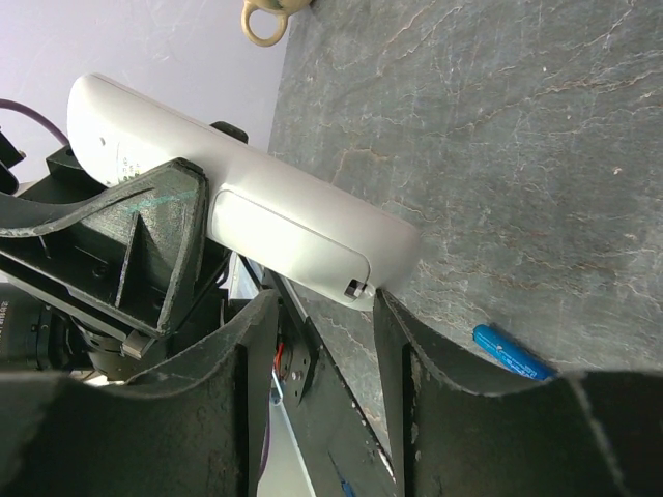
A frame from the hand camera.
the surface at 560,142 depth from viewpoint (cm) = 17.6
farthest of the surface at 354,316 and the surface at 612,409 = surface at 354,316
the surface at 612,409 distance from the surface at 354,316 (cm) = 30.6
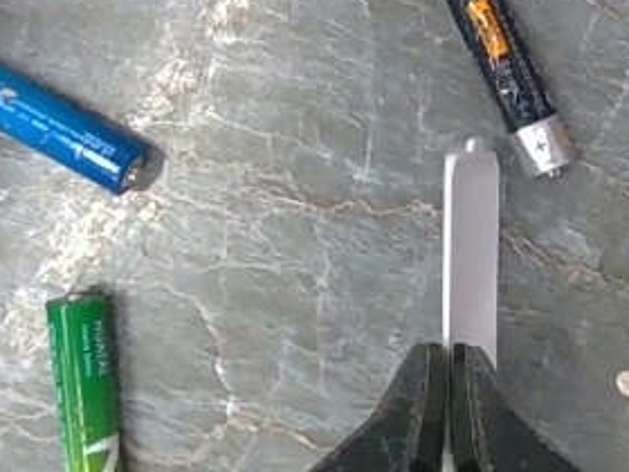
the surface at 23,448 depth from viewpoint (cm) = 18.3
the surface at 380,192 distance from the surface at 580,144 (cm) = 3.8
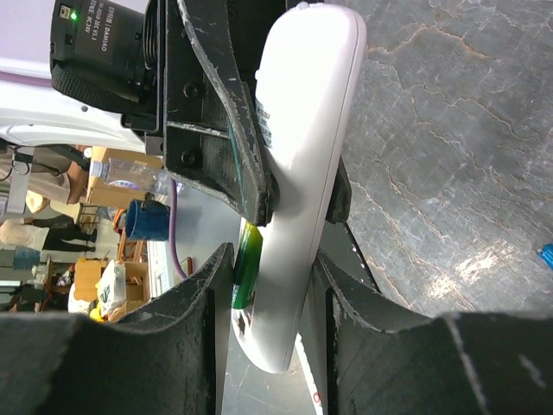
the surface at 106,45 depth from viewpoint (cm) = 19.9
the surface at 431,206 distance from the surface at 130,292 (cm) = 286.7
